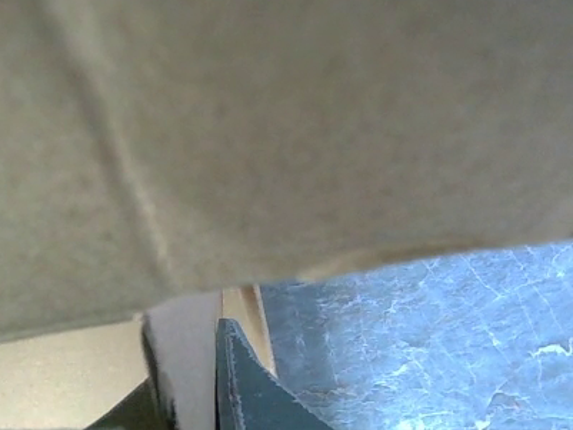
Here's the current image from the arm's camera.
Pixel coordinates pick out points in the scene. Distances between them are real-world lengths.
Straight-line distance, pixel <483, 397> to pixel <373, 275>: 7 cm.
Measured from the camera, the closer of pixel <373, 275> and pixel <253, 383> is pixel <253, 383>.
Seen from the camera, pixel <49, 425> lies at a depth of 25 cm.
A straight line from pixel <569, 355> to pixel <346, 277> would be 10 cm long.
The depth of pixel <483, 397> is 24 cm.
